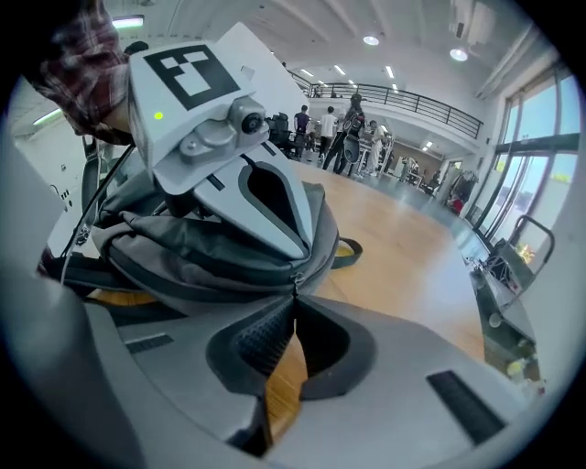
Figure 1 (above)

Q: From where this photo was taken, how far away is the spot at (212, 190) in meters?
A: It's roughly 0.088m from the lens.
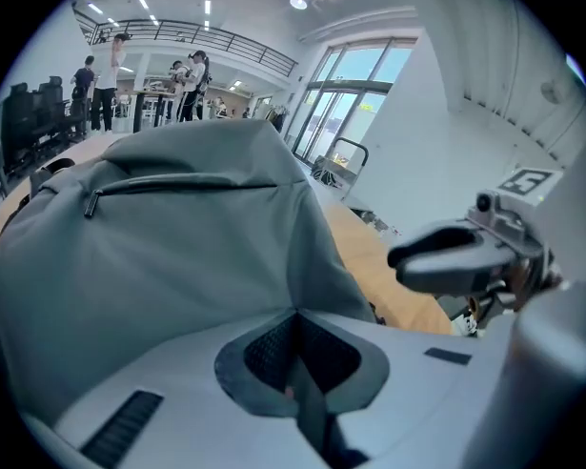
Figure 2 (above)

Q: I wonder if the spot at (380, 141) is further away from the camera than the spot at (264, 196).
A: Yep.
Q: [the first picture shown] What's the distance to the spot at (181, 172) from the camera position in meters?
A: The spot at (181, 172) sits about 0.078m away.
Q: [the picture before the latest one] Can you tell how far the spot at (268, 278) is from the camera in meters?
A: Looks like 0.111m.
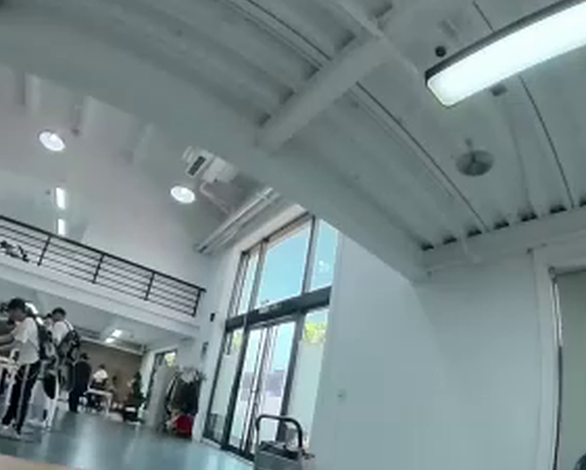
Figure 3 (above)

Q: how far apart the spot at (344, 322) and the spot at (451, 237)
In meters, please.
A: Somewhere around 1.581m.
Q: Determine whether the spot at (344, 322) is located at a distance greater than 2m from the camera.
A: Yep.
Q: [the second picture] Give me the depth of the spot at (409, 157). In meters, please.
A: Estimated at 1.817m.
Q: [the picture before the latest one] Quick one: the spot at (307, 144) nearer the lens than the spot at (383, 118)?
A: Nope.
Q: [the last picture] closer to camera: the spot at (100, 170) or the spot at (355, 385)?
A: The spot at (355, 385), it seems.
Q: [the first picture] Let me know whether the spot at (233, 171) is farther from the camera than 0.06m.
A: Yep.
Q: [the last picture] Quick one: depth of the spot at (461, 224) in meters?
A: Close to 2.773m.
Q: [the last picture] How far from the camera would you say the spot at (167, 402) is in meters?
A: Around 5.615m.
